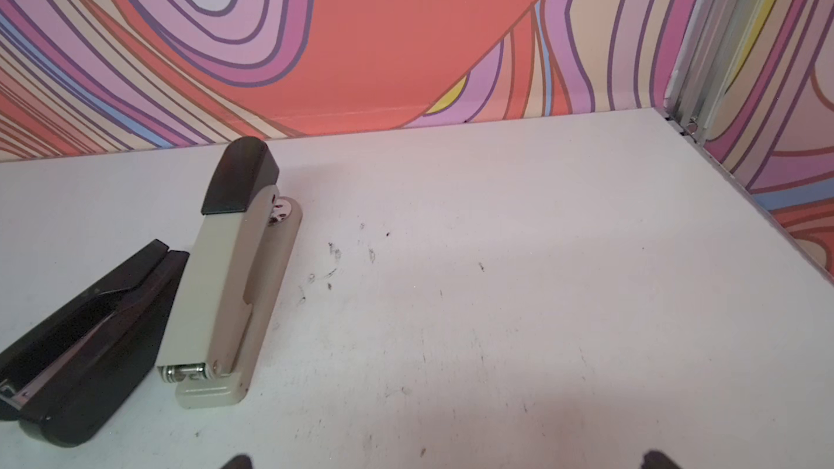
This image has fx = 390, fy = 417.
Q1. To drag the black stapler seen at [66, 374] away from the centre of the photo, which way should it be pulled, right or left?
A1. left

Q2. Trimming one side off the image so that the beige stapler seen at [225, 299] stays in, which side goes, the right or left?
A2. right

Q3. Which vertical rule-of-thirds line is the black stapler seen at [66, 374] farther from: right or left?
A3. right

